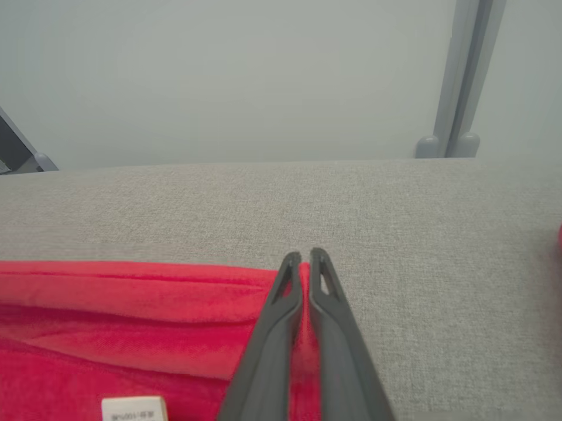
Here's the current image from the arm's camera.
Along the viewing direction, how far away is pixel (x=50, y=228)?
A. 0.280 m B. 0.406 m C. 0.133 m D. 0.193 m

A. 0.280 m

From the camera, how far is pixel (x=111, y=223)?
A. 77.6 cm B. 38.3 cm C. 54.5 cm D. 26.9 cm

D. 26.9 cm

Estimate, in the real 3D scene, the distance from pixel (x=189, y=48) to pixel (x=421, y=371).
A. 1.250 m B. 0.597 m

B. 0.597 m

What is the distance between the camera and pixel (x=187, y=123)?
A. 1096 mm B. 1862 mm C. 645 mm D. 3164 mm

C. 645 mm

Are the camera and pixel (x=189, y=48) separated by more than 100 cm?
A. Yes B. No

B. No

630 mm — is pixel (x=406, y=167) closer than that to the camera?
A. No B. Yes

B. Yes

